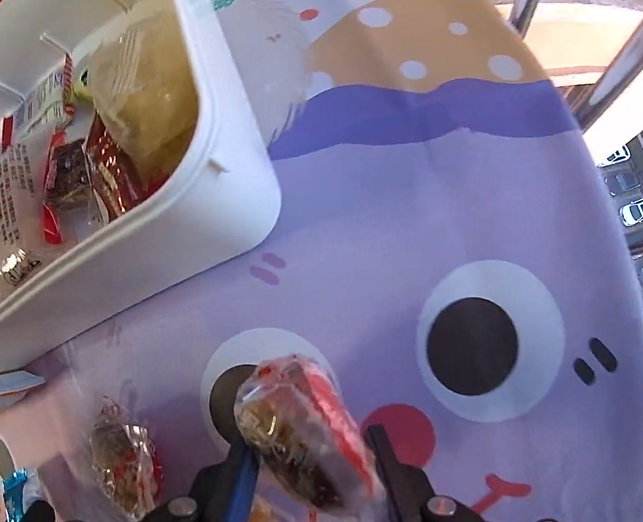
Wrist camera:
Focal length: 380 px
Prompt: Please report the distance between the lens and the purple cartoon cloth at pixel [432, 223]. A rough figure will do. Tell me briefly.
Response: Maybe 15 centimeters.

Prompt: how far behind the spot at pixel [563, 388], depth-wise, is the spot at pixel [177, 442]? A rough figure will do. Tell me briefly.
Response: About 3 centimeters further away.

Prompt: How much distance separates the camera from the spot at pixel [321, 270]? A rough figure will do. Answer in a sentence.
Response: The spot at pixel [321, 270] sits about 15 centimeters away.

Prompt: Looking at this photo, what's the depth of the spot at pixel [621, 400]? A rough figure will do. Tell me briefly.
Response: Somewhere near 12 centimeters.

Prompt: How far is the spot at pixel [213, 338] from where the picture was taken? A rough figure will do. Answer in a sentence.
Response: It's about 16 centimeters away.

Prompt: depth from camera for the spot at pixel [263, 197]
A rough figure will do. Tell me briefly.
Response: Close to 14 centimeters.

